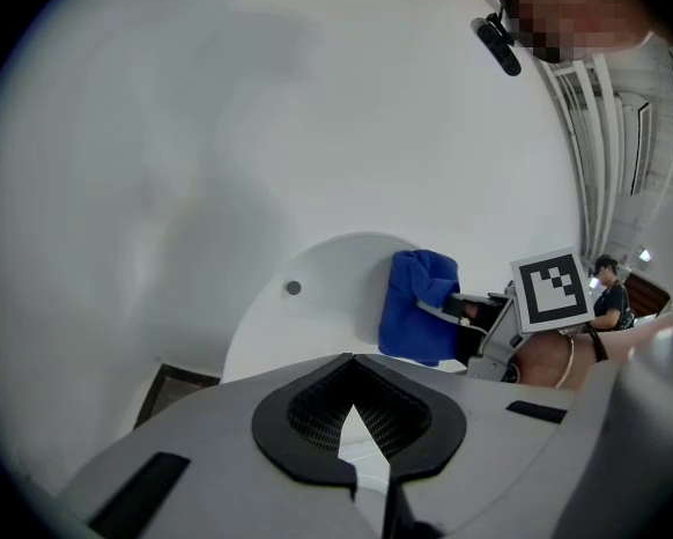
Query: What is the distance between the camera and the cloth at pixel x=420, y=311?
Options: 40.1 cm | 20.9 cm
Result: 20.9 cm
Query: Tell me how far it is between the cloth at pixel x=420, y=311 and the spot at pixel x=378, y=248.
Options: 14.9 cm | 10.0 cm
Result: 10.0 cm
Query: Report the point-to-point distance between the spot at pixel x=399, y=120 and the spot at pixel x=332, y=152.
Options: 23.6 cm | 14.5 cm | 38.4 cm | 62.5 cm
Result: 23.6 cm
